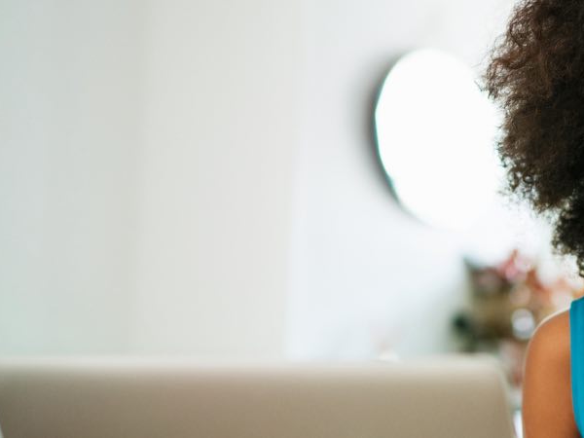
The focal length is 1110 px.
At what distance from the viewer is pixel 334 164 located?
3.30 m

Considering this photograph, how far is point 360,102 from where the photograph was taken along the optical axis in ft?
11.3

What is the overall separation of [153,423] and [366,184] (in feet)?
8.13

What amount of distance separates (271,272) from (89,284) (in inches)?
19.8

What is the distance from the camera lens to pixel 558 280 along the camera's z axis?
3.78 m

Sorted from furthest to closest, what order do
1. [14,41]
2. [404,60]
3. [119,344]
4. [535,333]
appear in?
[404,60], [119,344], [14,41], [535,333]

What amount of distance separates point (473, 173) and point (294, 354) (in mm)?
1119

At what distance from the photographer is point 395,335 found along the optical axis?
3.57 m

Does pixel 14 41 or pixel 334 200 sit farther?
pixel 334 200

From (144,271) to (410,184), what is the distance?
973 millimetres

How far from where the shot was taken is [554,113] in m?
1.27

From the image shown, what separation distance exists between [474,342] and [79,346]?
157cm

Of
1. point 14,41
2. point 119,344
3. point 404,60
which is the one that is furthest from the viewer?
point 404,60

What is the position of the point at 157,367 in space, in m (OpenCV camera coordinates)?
(-0.12, 0.13, 1.02)

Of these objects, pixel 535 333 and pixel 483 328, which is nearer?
pixel 535 333

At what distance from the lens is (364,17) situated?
11.3 ft

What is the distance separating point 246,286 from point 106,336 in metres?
0.40

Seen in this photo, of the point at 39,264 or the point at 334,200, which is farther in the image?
the point at 334,200

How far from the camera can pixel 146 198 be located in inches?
122

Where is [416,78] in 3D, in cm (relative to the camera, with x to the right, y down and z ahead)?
(41, -46, 364)

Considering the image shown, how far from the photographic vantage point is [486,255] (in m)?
4.08

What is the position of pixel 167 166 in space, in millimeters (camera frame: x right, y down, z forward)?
(-336, -143, 3113)

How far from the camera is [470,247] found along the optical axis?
13.1ft
